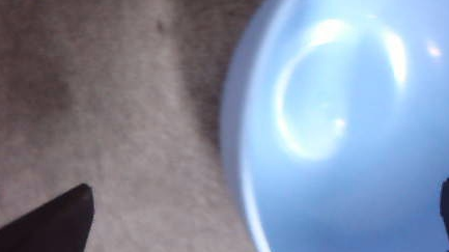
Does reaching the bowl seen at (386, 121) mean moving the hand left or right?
right
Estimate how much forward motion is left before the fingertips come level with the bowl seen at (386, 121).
8.9 centimetres
